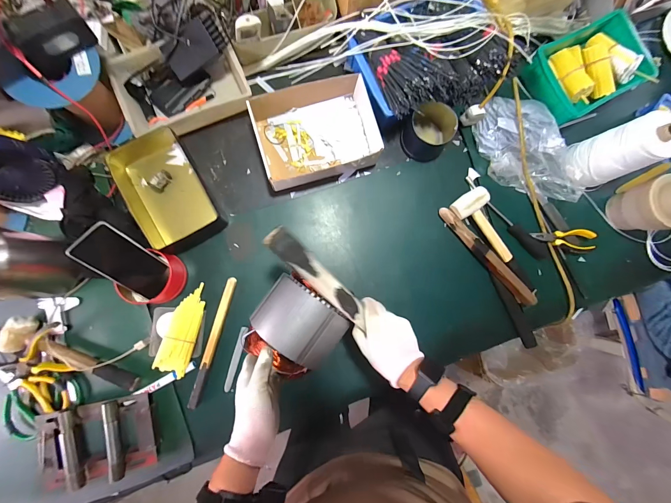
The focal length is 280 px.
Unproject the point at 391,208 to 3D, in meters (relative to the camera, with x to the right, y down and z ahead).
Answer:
(0.128, -0.098, 0.650)

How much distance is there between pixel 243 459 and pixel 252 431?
31 millimetres

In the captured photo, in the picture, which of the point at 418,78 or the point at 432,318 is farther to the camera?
the point at 432,318

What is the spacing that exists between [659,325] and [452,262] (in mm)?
959

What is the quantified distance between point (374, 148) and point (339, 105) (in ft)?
0.419

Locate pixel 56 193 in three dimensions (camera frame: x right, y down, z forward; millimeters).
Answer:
(-544, -114, 556)

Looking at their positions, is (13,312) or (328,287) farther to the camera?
(13,312)

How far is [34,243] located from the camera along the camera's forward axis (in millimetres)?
486

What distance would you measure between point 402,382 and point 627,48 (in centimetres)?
92.3

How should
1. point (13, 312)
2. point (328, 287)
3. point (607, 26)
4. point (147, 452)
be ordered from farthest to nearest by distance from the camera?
point (607, 26) > point (13, 312) > point (147, 452) > point (328, 287)

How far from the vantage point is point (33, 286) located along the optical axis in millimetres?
505

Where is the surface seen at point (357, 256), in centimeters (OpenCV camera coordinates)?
(4.9, 1.0, 63.2)

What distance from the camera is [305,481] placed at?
49.9 centimetres

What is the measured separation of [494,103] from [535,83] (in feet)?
0.389

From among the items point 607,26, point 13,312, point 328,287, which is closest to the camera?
point 328,287

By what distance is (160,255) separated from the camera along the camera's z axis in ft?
1.790

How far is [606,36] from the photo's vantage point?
69.1 centimetres

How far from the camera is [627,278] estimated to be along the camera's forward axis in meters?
0.722

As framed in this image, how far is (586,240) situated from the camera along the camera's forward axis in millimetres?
673

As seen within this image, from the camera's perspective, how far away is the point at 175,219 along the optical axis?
0.618 m

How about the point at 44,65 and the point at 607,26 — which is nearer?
the point at 44,65

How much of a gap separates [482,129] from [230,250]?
2.059ft

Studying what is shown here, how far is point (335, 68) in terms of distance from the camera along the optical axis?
0.675 metres
